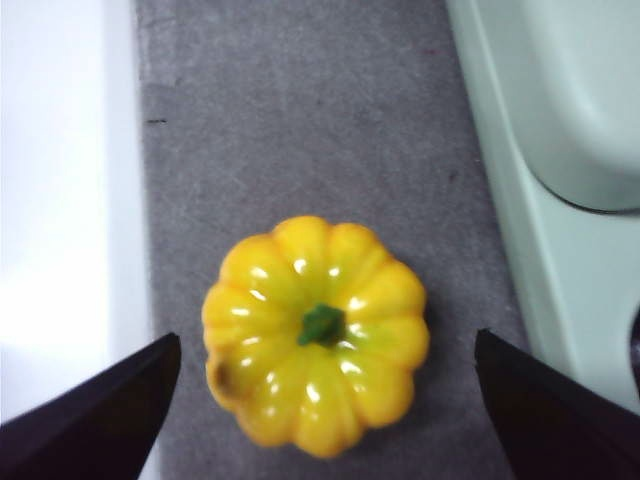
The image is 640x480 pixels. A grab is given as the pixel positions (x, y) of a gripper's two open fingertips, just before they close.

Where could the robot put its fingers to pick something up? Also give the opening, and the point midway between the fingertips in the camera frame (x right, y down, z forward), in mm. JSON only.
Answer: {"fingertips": [[193, 350], [439, 309]], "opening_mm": 90, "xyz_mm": [-3, 33, 163]}

